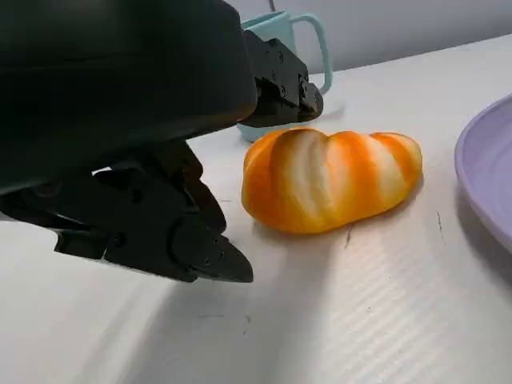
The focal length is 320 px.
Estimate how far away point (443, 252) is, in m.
0.143
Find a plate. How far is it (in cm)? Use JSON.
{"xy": [484, 144], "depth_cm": 17.2}
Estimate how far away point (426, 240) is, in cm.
15.2
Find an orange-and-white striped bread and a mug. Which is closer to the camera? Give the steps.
Orange-and-white striped bread: pixel (312, 182), depth: about 15.7 cm
Mug: pixel (270, 26), depth: about 24.1 cm
Depths: 15.7 < 24.1
Closer: orange-and-white striped bread
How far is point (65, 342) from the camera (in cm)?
16.8
